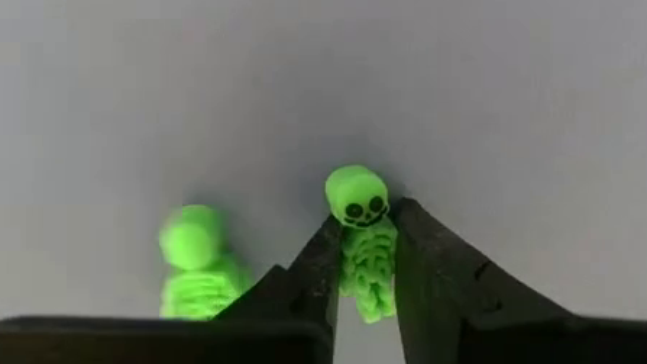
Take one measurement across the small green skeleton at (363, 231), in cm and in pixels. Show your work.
Actual size ≈ 3.5 cm
Edge pixels: (354, 166), (377, 321)
Size in pixels = √((377 - 354)² + (321 - 166)²) = 157 px
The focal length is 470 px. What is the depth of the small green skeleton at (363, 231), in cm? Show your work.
Depth = focal length · actual size / size in pixels = 470 · 3.5 / 157 = 10.5 cm
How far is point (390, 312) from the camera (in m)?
0.085
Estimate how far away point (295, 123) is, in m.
0.107
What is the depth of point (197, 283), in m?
0.109
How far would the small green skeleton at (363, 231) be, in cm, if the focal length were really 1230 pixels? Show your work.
Depth = focal length · actual size / size in pixels = 1230 · 3.5 / 157 = 27.4 cm
